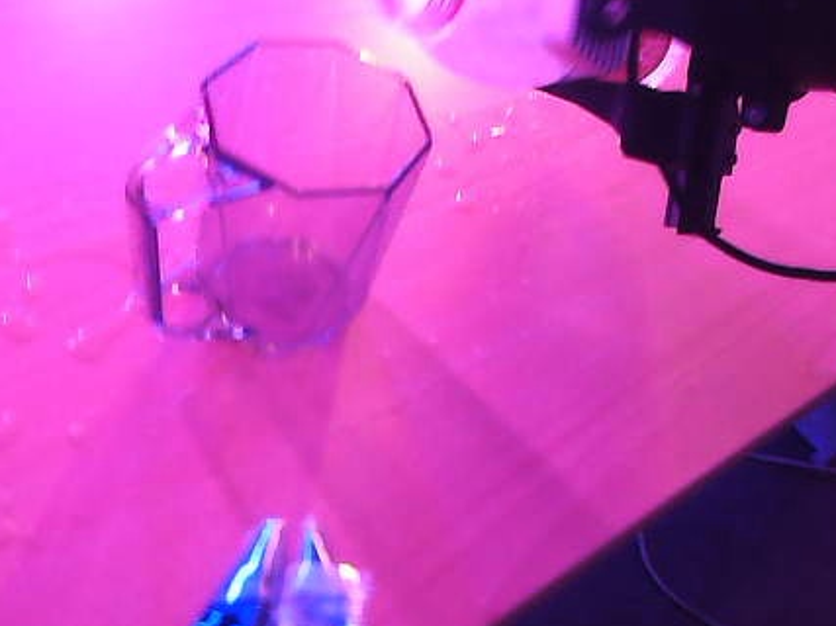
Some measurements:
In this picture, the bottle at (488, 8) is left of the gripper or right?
right
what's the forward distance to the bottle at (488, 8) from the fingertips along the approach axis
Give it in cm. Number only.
24.1
